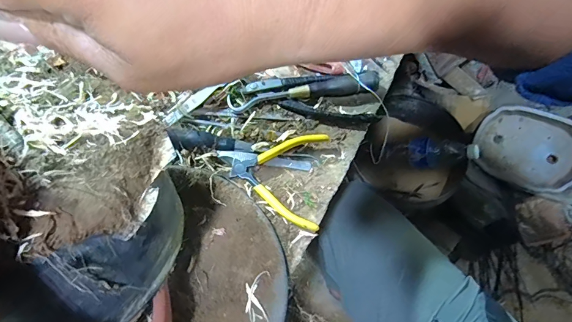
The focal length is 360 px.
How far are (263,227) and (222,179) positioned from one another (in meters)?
0.068

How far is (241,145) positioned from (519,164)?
0.819 m

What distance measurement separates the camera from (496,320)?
0.468 metres

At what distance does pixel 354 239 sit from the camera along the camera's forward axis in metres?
0.547

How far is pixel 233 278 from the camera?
345 mm

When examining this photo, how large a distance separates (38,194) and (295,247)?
0.242m

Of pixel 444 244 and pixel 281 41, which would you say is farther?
pixel 444 244

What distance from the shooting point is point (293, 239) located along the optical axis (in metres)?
0.380

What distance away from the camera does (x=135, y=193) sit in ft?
0.753

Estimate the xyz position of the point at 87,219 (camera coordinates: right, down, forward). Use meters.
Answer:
(-0.114, 0.034, 0.203)

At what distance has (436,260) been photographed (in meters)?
0.537

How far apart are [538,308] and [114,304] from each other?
114.3cm

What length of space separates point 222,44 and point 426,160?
812 millimetres

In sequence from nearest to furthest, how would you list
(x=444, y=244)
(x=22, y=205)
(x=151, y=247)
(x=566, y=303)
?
(x=22, y=205) < (x=151, y=247) < (x=444, y=244) < (x=566, y=303)

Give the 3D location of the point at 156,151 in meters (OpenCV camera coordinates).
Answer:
(-0.091, -0.007, 0.251)

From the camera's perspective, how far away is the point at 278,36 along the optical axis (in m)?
0.135

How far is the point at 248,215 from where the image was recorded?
37.0 cm

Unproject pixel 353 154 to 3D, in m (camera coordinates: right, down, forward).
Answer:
(0.077, -0.007, 0.420)

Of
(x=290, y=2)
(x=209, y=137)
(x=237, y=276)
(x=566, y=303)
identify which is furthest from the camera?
(x=566, y=303)

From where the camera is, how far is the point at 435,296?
19.53 inches

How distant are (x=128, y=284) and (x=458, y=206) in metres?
0.857

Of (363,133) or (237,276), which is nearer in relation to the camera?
(237,276)

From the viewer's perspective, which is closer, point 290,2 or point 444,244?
point 290,2
